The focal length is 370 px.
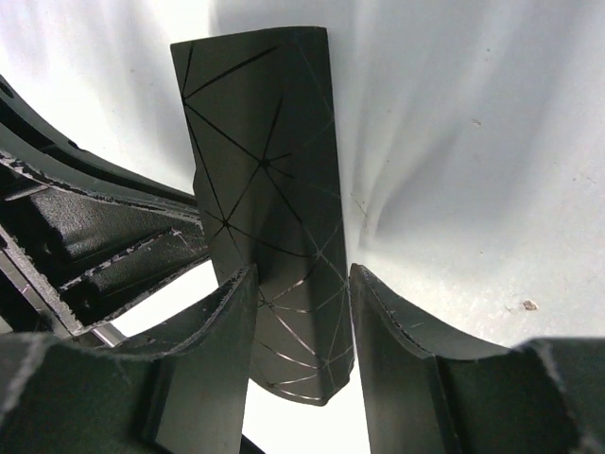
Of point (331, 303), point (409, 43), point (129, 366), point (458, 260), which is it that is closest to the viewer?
point (129, 366)

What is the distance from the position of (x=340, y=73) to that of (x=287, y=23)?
1.13 inches

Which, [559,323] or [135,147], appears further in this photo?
[135,147]

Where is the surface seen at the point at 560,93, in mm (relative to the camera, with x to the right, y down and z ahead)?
(71, -38, 103)

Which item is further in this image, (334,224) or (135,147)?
(135,147)

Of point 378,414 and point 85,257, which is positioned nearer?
point 378,414

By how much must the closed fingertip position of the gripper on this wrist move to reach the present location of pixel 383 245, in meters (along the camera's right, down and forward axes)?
(0.034, -0.010, 0.007)

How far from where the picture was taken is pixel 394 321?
0.287 feet

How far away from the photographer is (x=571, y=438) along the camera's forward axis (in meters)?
0.03

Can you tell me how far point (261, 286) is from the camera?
15.6 cm

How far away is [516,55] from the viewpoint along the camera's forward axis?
105mm

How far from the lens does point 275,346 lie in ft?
0.56

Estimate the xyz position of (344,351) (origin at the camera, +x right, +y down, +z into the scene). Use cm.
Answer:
(1.8, 5.9, 18.0)

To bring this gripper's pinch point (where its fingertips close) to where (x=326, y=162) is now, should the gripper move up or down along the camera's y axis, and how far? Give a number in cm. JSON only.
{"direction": "up", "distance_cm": 4.2}

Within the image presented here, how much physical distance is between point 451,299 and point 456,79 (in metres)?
0.08

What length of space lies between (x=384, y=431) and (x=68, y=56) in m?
0.27

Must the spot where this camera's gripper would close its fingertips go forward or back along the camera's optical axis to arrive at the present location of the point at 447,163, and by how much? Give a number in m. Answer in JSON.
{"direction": "back", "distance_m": 0.022}

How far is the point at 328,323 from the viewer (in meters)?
0.17

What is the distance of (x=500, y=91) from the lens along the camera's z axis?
0.11 meters

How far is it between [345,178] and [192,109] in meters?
0.07

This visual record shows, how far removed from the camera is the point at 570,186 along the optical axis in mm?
110

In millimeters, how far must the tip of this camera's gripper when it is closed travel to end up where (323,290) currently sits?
14

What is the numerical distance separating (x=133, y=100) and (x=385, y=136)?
0.15 meters

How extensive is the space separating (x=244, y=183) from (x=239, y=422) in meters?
0.08

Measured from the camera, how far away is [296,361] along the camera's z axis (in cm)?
16.9

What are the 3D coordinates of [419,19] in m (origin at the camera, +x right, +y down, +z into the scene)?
(0.035, -0.066, 0.115)

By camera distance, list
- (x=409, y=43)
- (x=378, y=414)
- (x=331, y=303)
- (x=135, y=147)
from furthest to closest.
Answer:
(x=135, y=147) → (x=331, y=303) → (x=409, y=43) → (x=378, y=414)
